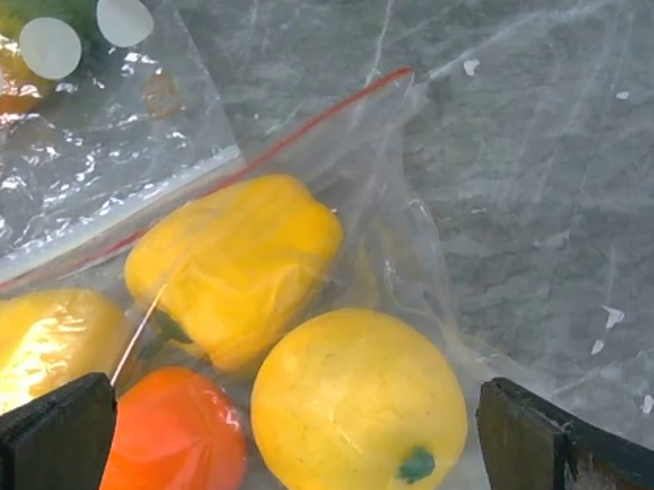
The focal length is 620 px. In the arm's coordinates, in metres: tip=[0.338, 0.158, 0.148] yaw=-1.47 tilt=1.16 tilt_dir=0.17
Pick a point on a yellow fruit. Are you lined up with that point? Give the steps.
Yellow fruit: at (357, 398)
Going straight down, the gripper lands at: (337, 412)
Gap right in the picture ≈ 0.007 m
Gap up in the picture ≈ 0.005 m
Picture right, in the arm's axes = (cos(yaw), sin(yaw)) = (cos(-1.47), sin(-1.47)) = (0.101, -0.995)
Picture up, in the arm's axes = (-sin(yaw), cos(yaw)) = (0.995, 0.101)
Move = gap right × picture right + gap up × picture up = 0.007 × (0.101, -0.995) + 0.005 × (0.995, 0.101) = (0.006, -0.006) m
New position = tip + move = (0.338, 0.158) + (0.006, -0.006) = (0.344, 0.152) m
Length of the move = √(0.006² + (-0.006)²) = 0.008 m
Lined up (within 0.02 m)? 0.008 < 0.02, so yes
